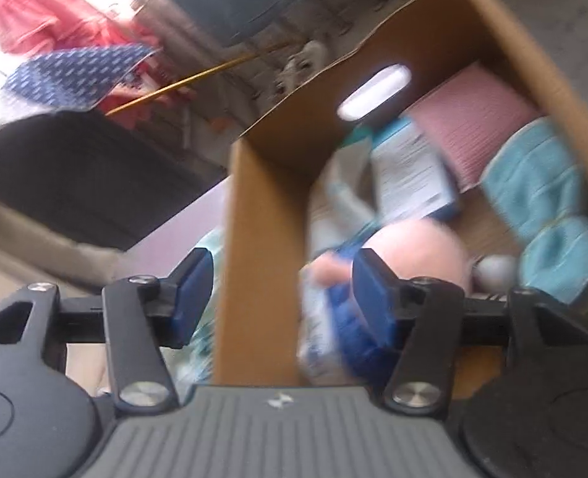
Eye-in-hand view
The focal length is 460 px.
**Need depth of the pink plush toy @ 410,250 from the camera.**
roughly 306 millimetres

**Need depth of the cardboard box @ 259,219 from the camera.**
roughly 441 millimetres

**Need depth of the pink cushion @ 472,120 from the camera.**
roughly 354 millimetres

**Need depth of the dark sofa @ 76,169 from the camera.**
roughly 951 millimetres

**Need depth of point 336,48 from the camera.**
roughly 1489 millimetres

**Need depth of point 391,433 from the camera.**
roughly 55 millimetres

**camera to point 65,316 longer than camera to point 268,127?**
no

